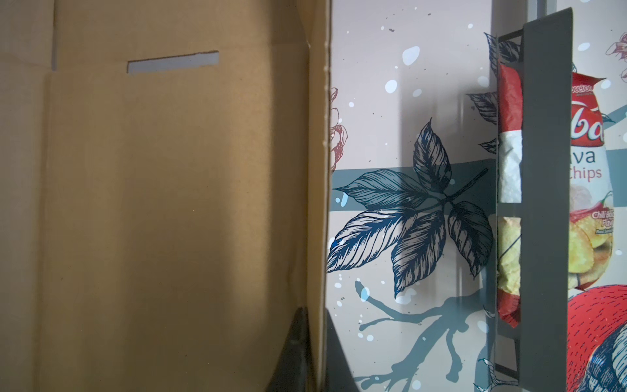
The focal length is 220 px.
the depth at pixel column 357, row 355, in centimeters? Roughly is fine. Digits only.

48

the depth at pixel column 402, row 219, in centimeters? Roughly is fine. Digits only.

45

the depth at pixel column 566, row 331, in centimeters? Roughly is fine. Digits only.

23

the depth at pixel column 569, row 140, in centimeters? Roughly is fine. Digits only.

22

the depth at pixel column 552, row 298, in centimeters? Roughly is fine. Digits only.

23

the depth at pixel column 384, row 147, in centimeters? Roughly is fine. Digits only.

45

